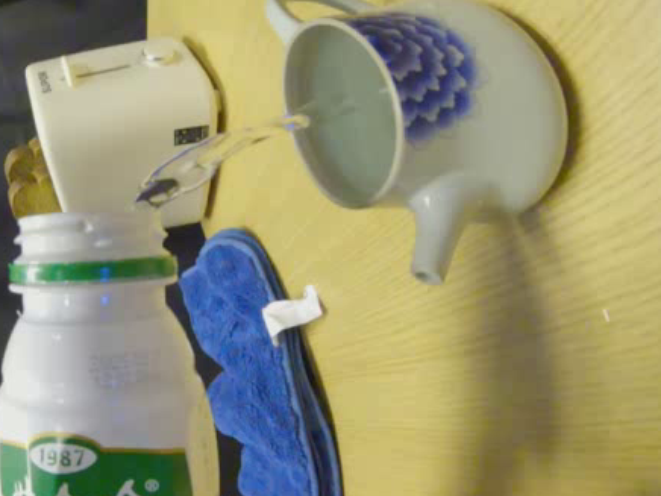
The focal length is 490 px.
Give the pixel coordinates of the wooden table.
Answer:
[587, 389]

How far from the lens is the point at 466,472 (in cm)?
23.1

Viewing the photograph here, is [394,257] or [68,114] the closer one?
[394,257]

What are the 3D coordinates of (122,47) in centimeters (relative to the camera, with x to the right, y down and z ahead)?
(-16.4, -21.1, 37.7)

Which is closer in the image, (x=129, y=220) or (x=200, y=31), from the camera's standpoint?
(x=129, y=220)

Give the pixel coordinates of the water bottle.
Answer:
[100, 464]

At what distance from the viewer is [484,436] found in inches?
8.64

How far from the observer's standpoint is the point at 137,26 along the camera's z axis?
0.557 metres

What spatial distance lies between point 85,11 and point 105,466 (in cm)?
64.9

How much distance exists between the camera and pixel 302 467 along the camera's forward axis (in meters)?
0.357

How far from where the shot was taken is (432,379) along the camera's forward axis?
0.841 feet

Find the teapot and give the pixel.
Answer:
[419,123]

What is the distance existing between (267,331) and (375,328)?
115 mm

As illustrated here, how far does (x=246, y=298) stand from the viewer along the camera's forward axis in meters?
0.406

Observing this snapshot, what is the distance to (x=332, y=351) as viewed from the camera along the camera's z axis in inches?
13.99

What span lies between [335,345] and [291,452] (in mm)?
111

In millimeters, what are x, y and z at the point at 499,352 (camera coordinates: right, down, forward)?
(81, 48, 210)

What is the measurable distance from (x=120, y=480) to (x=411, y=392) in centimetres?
21.8

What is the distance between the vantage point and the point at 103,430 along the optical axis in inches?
3.21

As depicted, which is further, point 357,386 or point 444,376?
point 357,386
